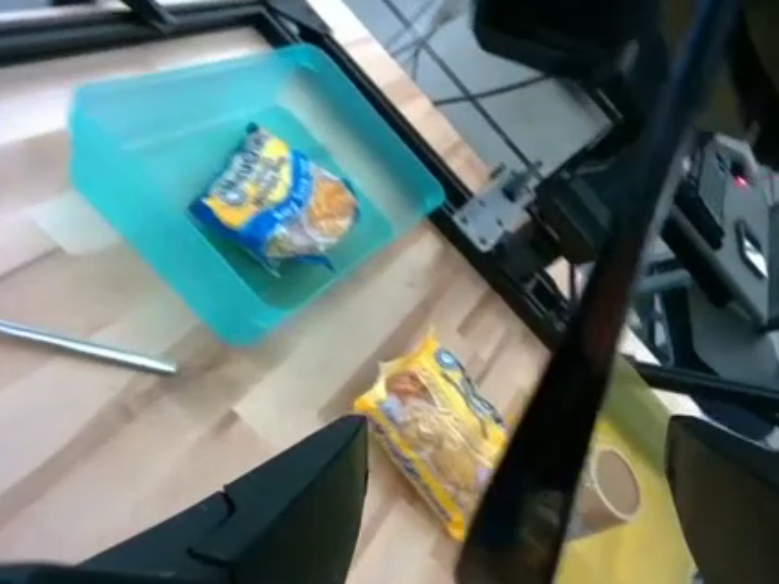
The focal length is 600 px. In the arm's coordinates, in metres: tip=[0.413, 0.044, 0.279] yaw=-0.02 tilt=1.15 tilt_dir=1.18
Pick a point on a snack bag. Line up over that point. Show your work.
Snack bag: pixel (285, 198)
Going straight down, the gripper lands: below the picture
Gap right in the picture ≈ 0.007 m
Gap up in the picture ≈ 0.316 m
Picture right, in the arm's axes = (cos(yaw), sin(yaw)) = (cos(-0.02), sin(-0.02)) = (1.000, -0.020)
Picture up, in the arm's axes = (-sin(yaw), cos(yaw)) = (0.020, 1.000)
Move = gap right × picture right + gap up × picture up = 0.007 × (1.000, -0.020) + 0.316 × (0.020, 1.000) = (0.013, 0.316) m
New position = tip + move = (0.413, 0.044) + (0.013, 0.316) = (0.426, 0.360) m
Distance to move = √(0.013² + 0.316²) = 0.316 m
Lined up before moving (within 0.02 m)? 0.316 ≥ 0.02, so no
